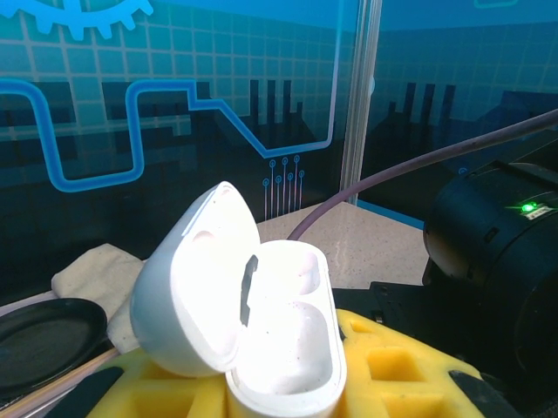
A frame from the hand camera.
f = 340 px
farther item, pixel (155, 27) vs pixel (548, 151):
Pixel (155, 27).
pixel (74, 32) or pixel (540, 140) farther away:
Pixel (74, 32).
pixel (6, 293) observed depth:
47 cm.
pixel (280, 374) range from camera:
6 cm.
